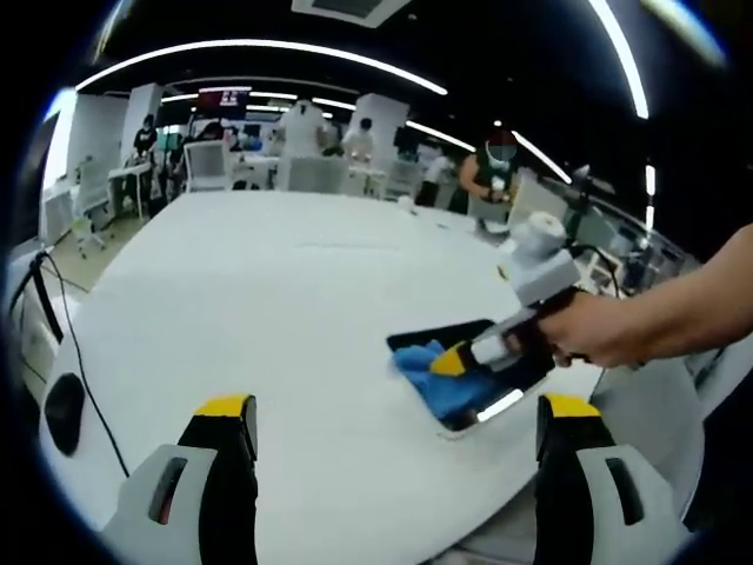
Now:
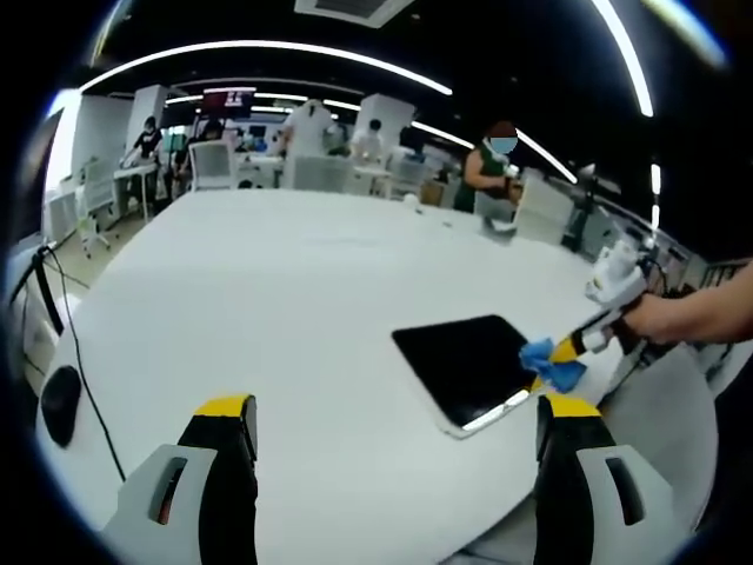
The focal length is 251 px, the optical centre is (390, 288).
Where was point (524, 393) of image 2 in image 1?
[518, 394]
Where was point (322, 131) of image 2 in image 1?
[317, 130]
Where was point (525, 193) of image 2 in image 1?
[519, 193]
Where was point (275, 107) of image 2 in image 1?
[270, 106]
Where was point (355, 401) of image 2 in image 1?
[353, 405]
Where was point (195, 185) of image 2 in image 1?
[190, 185]
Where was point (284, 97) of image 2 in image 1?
[279, 96]
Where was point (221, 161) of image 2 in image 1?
[216, 161]
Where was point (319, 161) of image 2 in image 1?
[314, 161]
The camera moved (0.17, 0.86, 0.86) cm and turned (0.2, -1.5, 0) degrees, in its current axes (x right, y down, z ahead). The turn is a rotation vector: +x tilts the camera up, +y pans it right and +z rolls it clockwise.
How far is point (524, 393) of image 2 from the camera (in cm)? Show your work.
In image 1: (518, 394)
Lens distortion: too large to triangulate
Depth ≈ 26.7 cm
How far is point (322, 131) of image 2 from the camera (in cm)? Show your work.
In image 1: (317, 130)
Lens distortion: too large to triangulate
Depth ≈ 203.5 cm
